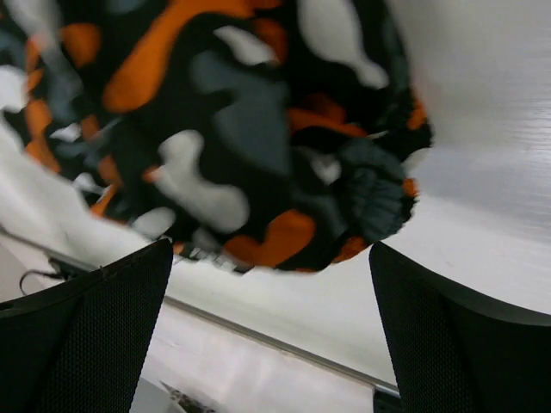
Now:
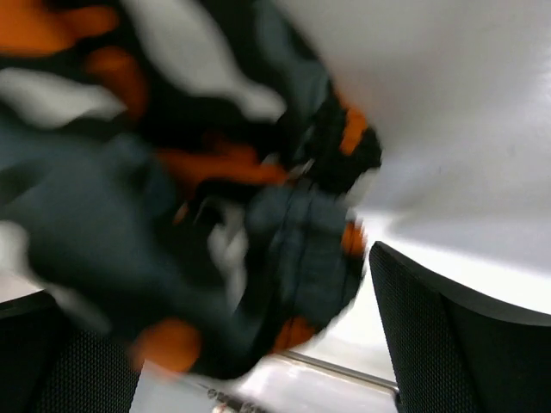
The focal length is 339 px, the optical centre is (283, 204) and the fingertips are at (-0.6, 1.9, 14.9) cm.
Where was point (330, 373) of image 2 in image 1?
[316, 365]
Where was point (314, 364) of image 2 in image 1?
[297, 354]
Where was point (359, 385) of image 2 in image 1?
[344, 380]
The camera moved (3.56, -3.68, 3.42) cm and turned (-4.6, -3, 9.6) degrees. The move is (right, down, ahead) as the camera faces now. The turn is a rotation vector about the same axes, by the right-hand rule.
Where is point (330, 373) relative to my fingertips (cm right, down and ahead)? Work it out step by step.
In image 1: (316, 365)
Lens distortion: small
Corrected for the turn = (316, 365) rotated by (4.6, 3, -9.6) degrees = (356, 325)
Shift in y = 325 − 373 = -48 px
Pixels from centre = 325 − 204 = 121 px
Depth = (focal length × move down − pixels from centre × move ahead) / shift = (339 × (-3.68) − 121 × 3.42) / (-48) = (-1247.52 − 413.82) / (-48) = -1661.34 / (-48) = 34.6 cm
Right of the camera ≈ 4.8 cm
Down from the camera ≈ 17.5 cm
From the fingertips = (right, down, depth) − fingertips = (4.8, 17.5, 34.6) − (-0.6, 1.9, 14.9) = (5.4, 15.6, 19.7) cm
Would closing now pinch that exact spot? no
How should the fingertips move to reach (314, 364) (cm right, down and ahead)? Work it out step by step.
In image 1: (297, 354)
Lens distortion: small
Corrected for the turn = (297, 354) rotated by (4.6, 3, -9.6) degrees = (336, 318)
Shift in y = 318 − 364 = -46 px
Pixels from centre = 318 − 204 = 114 px
Depth = (focal length × move down − pixels from centre × move ahead) / shift = (339 × (-3.68) − 114 × 3.42) / (-46) = (-1247.52 − 389.88) / (-46) = -1637.4 / (-46) = 35.6 cm
Right of the camera ≈ 3.3 cm
Down from the camera ≈ 17.0 cm
From the fingertips = (right, down, depth) − fingertips = (3.3, 17.0, 35.6) − (-0.6, 1.9, 14.9) = (3.9, 15.1, 20.7) cm
Would closing now pinch that exact spot? no
